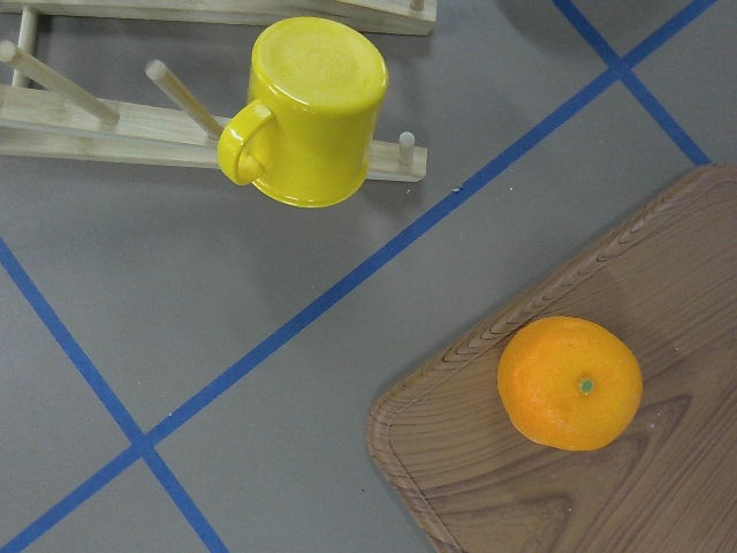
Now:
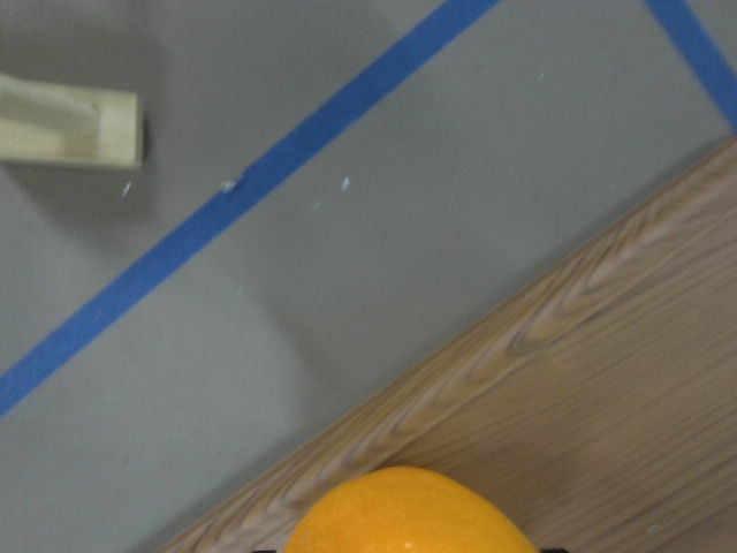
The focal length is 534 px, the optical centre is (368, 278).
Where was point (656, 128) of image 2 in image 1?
[657, 161]
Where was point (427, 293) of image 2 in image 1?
[552, 238]
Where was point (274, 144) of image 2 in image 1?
[477, 170]
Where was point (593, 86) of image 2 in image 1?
[625, 143]
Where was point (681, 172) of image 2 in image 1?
[671, 181]
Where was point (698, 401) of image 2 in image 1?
[692, 285]
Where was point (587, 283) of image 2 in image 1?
[631, 228]
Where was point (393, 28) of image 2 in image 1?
[531, 120]
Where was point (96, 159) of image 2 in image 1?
[410, 172]
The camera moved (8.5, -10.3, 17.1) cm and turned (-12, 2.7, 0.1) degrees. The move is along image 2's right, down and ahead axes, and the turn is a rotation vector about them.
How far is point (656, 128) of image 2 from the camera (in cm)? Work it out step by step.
Same point in image 1: (657, 161)
Lens distortion: small
Corrected for the turn = (657, 161) rotated by (12, -2.7, -0.1) degrees = (644, 40)
Disparity in y = 40 - 128 = -88 px
Pixels from centre = 40 - 278 = -238 px
Depth = (focal length * move down - pixels from centre * move ahead) / disparity = (534 * (-10.3) - (-238) * 17.1) / (-88) = (-5500.2 - (-4069.8)) / (-88) = -1430.4 / (-88) = 16.3 cm
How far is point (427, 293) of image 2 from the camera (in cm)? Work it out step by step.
Same point in image 1: (552, 238)
Lens distortion: small
Corrected for the turn = (552, 238) rotated by (12, -2.7, -0.1) degrees = (531, 123)
Disparity in y = 123 - 293 = -170 px
Pixels from centre = 123 - 278 = -155 px
Depth = (focal length * move down - pixels from centre * move ahead) / disparity = (534 * (-10.3) - (-155) * 17.1) / (-170) = (-5500.2 - (-2650.5)) / (-170) = -2849.7 / (-170) = 16.8 cm
